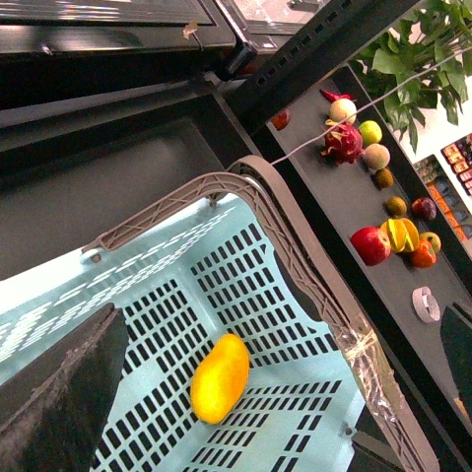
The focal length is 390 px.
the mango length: 11.0cm
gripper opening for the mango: 7.0cm
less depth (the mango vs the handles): The handles
